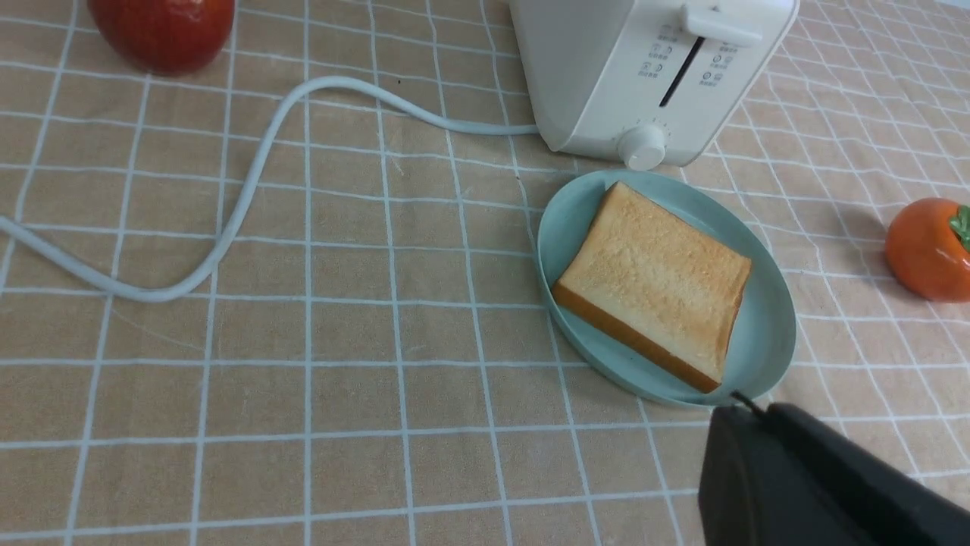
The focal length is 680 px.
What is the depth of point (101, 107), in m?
0.40
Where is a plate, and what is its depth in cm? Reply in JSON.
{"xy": [762, 336], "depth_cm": 44.0}
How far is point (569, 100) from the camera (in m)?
0.45
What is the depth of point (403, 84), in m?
0.49
